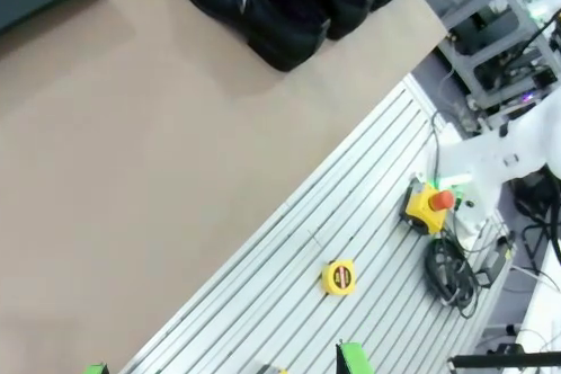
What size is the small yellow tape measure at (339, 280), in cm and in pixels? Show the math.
Real span ~ 5.7 cm
Edge pixels: (339, 260), (339, 294)
Span in the image = 294 - 260 = 34 px
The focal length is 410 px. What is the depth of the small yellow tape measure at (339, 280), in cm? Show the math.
Depth = focal length * real span / span in the image = 410 * 5.7 / 34 = 68.7 cm
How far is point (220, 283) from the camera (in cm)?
61.5
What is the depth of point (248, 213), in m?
0.490
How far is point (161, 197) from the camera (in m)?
0.453
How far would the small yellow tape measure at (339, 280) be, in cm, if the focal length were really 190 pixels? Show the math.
Depth = focal length * real span / span in the image = 190 * 5.7 / 34 = 31.9 cm
